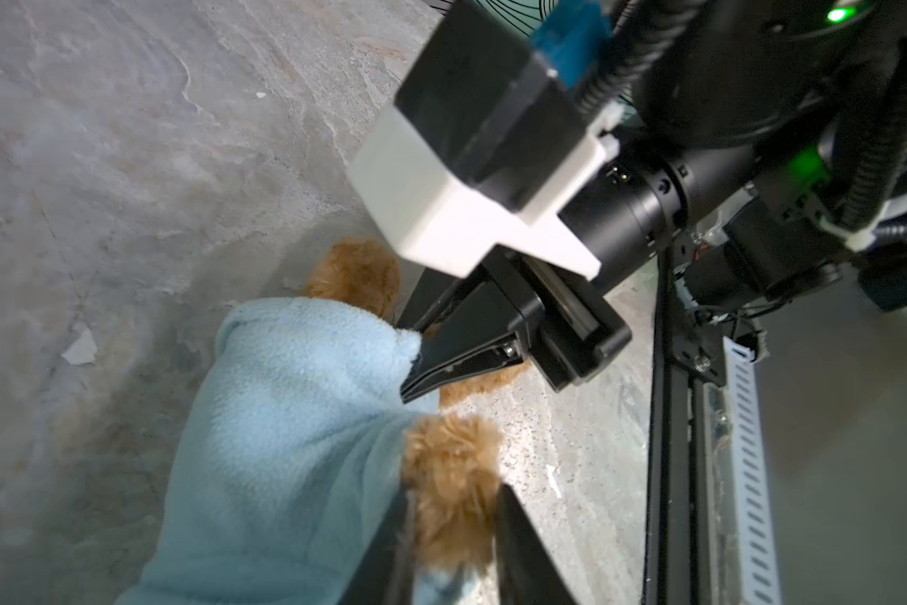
(1) To reach the light-blue garment seen at column 291, row 429 from the image centre, should the gripper move away from or towards the image's right edge?
Solution: away from
(2) Suppose a sheet of paper hides the photo's right half. Would most of the light-blue garment seen at column 291, row 429 be hidden?
Solution: no
